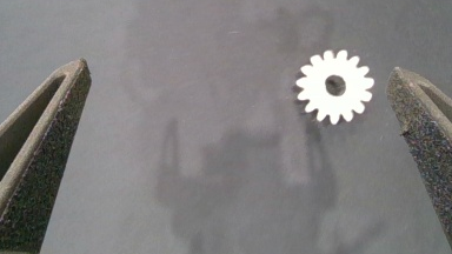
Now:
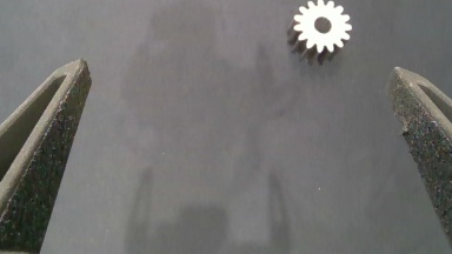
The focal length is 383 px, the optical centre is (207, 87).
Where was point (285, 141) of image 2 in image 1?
[307, 223]
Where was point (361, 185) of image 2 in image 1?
out of view
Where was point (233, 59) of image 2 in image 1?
[233, 132]
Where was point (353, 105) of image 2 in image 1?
[385, 167]
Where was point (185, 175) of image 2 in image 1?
out of view
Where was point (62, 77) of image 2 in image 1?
on the gripper
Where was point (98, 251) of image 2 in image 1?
out of view
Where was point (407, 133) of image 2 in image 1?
on the gripper
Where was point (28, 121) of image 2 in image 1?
on the gripper
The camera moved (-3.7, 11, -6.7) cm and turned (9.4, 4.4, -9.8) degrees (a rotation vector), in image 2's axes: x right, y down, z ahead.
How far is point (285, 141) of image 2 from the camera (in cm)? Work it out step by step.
In image 1: (307, 223)
Lens distortion: small
With the camera's turn undone = (307, 223) rotated by (-9.4, -4.4, 9.8) degrees = (251, 310)
Parallax in y = 310 − 141 = 169 px
Pixels from centre = 310 − 87 = 223 px
Depth = (focal length × move down − pixels from centre × move ahead) / parallax = (383 × 11 − 223 × (-6.7)) / 169 = (4213 − (-1494.1)) / 169 = 5707.1 / 169 = 33.8 cm
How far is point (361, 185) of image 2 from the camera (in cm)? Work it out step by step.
In image 1: out of view, so can't triangulate
Estimated depth ≈ 32.8 cm
